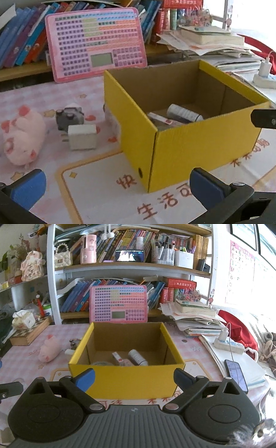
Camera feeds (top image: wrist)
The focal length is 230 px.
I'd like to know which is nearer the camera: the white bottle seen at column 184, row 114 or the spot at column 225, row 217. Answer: The spot at column 225, row 217 is the nearer one.
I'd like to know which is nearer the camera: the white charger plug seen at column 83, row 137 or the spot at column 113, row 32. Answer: The white charger plug seen at column 83, row 137 is the nearer one.
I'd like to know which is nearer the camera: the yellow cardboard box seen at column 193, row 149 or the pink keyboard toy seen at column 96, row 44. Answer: The yellow cardboard box is the nearer one.
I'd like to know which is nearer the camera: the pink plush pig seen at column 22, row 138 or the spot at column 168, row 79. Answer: The pink plush pig seen at column 22, row 138 is the nearer one.
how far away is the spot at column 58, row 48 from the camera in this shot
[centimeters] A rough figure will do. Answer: Looks like 64 cm.
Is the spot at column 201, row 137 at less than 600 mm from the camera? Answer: yes
